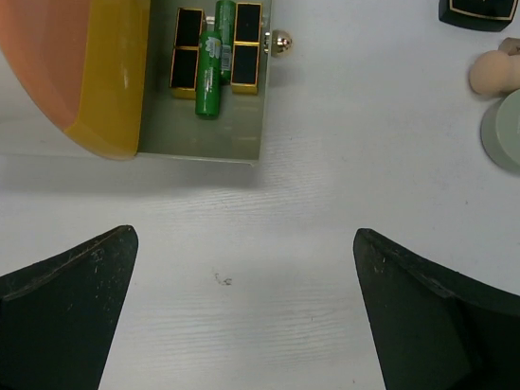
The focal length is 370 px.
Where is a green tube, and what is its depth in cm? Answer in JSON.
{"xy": [208, 72], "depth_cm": 30.3}
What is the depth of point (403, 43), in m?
0.356
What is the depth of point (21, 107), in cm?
16.4
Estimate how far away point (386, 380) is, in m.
0.113
